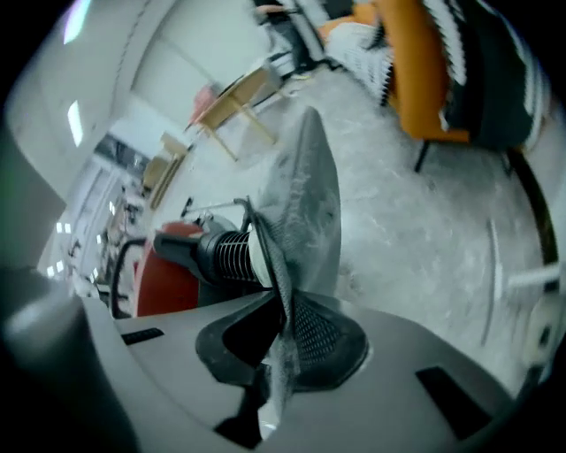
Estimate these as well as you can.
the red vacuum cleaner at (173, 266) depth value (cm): 11.0
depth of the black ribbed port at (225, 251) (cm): 10.7
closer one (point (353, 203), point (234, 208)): point (353, 203)
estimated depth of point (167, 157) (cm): 340.2
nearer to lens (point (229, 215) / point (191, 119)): point (229, 215)
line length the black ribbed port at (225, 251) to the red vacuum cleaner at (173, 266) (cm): 6.5
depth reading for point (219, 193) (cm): 100.8
